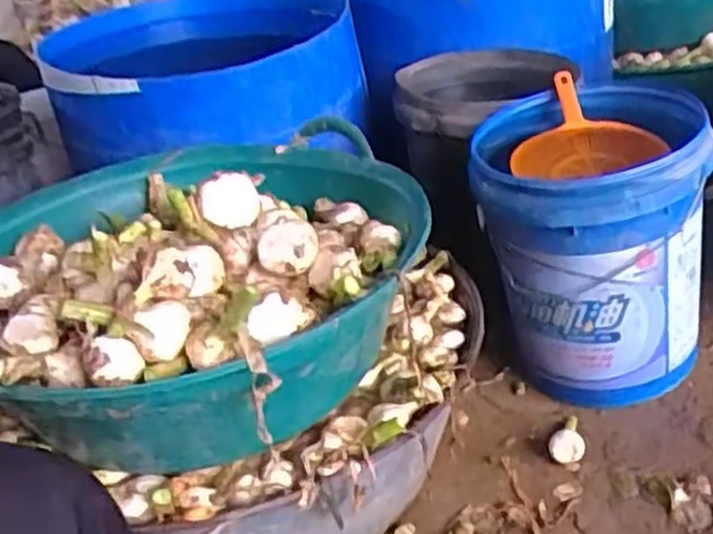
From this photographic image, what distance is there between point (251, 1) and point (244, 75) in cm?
57.9

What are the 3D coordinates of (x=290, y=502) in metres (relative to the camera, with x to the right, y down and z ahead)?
(-0.063, 0.228, 0.786)

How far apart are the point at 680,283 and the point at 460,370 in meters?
0.37

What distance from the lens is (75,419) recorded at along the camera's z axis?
0.75m

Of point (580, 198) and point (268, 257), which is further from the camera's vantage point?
point (580, 198)

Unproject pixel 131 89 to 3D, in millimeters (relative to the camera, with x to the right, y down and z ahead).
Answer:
(-335, -267, 1274)

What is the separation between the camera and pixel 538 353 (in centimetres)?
114.7

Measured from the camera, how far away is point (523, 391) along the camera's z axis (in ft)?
4.02

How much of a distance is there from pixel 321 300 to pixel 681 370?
0.62 metres

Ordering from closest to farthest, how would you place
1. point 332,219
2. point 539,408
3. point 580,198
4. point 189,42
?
point 580,198 < point 332,219 < point 539,408 < point 189,42

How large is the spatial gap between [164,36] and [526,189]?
4.689ft

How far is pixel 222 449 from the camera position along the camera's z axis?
827 mm

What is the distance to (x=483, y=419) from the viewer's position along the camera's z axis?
121.6 cm

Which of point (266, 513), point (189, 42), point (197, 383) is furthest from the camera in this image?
point (189, 42)

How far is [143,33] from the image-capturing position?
2.17 meters

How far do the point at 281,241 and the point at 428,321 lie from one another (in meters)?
0.31

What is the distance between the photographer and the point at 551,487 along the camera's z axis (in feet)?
3.36

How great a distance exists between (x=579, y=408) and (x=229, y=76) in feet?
2.54

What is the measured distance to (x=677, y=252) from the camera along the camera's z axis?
1028mm

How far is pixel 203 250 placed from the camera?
0.82 meters

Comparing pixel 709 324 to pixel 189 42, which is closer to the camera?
pixel 709 324

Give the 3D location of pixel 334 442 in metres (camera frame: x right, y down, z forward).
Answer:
(-0.022, 0.184, 0.849)

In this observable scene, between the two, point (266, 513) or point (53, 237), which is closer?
point (266, 513)
